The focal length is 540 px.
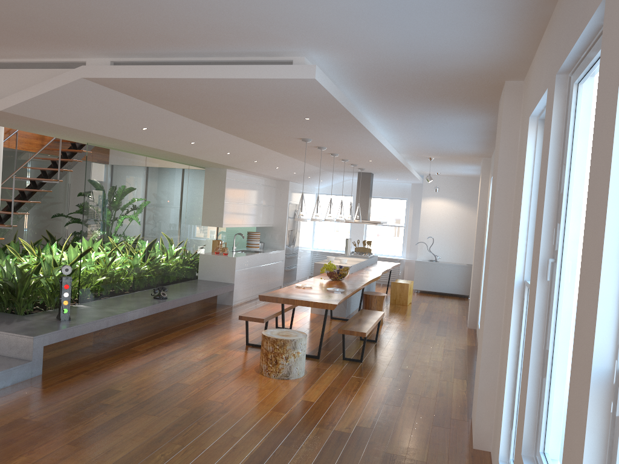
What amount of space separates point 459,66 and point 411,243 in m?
9.66

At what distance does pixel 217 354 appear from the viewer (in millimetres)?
5964

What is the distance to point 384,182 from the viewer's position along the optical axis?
43.6 feet

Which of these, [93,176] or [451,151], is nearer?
[93,176]

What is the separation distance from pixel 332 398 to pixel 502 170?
246 cm

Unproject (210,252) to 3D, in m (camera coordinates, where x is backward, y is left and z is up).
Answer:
(-9.38, 1.73, -0.36)

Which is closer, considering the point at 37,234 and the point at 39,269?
the point at 39,269

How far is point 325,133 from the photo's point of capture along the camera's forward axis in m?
5.84

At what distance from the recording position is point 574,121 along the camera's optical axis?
223cm

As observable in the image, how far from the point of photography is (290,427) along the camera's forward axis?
411 centimetres

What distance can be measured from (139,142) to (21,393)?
281 centimetres

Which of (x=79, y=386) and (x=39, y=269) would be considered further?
(x=39, y=269)

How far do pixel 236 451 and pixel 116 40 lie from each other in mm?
2886

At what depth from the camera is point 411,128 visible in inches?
244

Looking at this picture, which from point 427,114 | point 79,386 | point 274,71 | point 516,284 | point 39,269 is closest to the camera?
point 516,284

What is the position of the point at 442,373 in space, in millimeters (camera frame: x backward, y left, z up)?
(-5889, -1458, -1551)

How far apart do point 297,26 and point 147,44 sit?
3.86ft

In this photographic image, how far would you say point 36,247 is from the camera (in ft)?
25.9

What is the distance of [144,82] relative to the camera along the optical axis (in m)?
3.98

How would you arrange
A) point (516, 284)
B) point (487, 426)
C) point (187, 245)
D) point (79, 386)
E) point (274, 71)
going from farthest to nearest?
1. point (187, 245)
2. point (79, 386)
3. point (487, 426)
4. point (274, 71)
5. point (516, 284)

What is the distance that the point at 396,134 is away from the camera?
6.73m

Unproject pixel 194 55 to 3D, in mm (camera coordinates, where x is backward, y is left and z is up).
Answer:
(-3819, 816, 1255)

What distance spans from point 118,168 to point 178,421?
12.5 ft
